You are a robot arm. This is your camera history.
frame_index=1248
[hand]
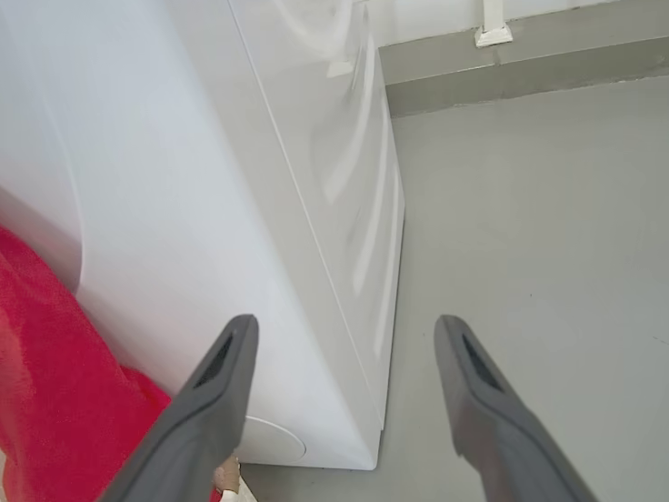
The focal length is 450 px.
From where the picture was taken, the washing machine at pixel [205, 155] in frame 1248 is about 20.2 cm away.
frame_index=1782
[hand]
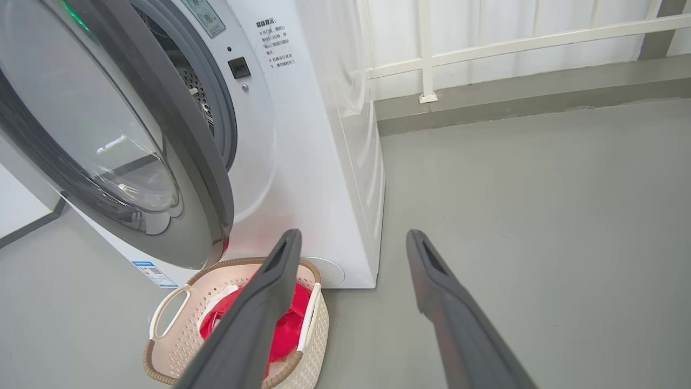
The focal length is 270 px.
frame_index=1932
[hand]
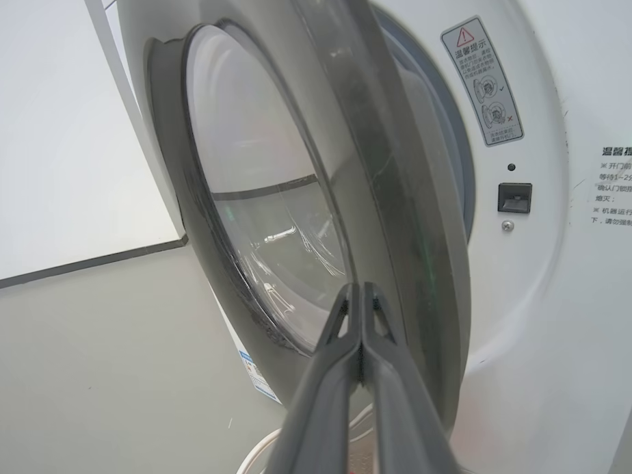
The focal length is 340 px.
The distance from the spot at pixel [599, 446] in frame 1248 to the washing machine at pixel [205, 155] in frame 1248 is 42.6 cm.
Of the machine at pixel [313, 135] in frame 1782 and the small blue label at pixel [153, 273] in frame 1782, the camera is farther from the small blue label.
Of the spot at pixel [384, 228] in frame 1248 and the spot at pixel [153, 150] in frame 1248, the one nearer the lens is the spot at pixel [153, 150] in frame 1248.
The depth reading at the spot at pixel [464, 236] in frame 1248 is 67.3 cm.
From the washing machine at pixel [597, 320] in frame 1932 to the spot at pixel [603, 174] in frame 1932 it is 10.5 cm.
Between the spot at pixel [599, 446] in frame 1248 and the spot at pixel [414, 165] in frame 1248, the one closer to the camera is the spot at pixel [599, 446] in frame 1248.
